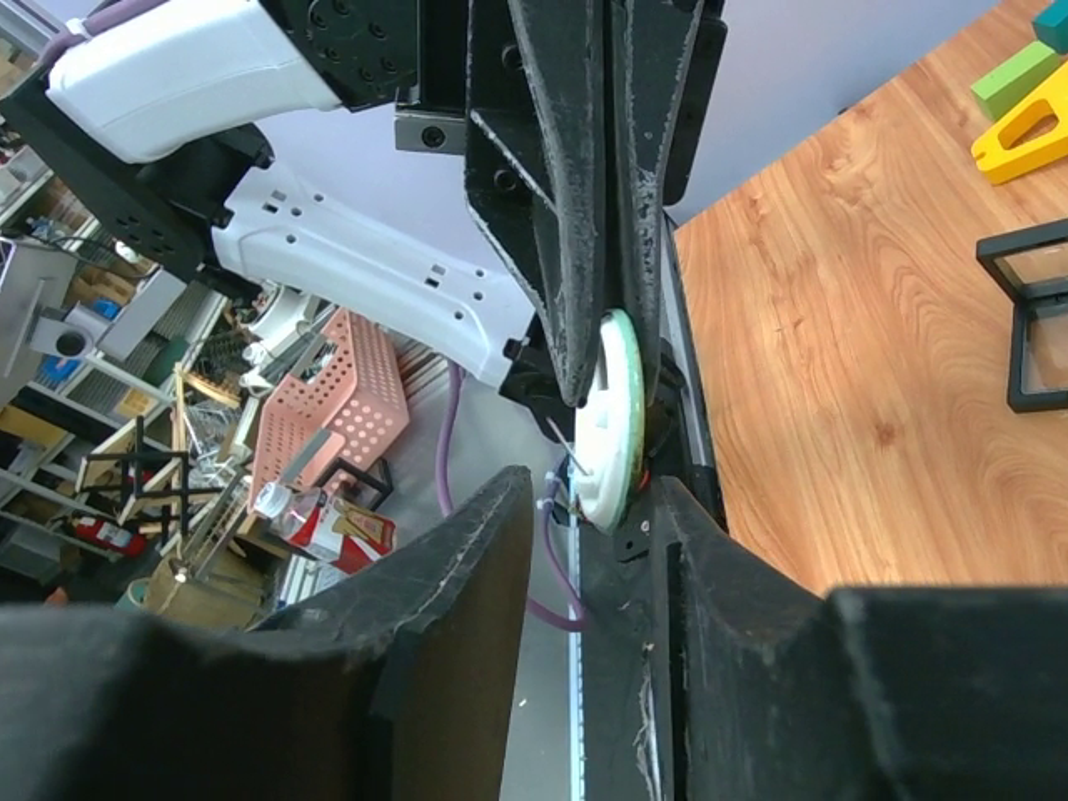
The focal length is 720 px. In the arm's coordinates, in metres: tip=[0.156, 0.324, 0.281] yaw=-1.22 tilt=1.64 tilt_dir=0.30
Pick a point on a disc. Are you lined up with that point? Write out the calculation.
Disc: pixel (611, 413)
Where the gripper would land if lowered vertically: (992, 793)
Offset right in the picture ≈ 0.021 m (measured in the arm's xy plane; from this camera angle, the point appears left of the landing spot)
Offset up in the picture ≈ -0.007 m (measured in the arm's xy plane; from this camera angle, the point appears above the landing spot)
Picture right, in the arm's axes = (cos(yaw), sin(yaw)) = (cos(-1.22), sin(-1.22)) = (0.344, -0.939)
Picture up, in the arm's axes = (-sin(yaw), cos(yaw)) = (0.939, 0.344)
Move = offset right * picture right + offset up * picture up = 0.021 * (0.344, -0.939) + (-0.007) * (0.939, 0.344) = (0.001, -0.022) m
New position = tip + move = (0.156, 0.324) + (0.001, -0.022) = (0.157, 0.302) m
Distance to move = sqrt(0.001^2 + (-0.022)^2) = 0.022 m
Lined up (within 0.02 m)? 0.022 >= 0.02, so no
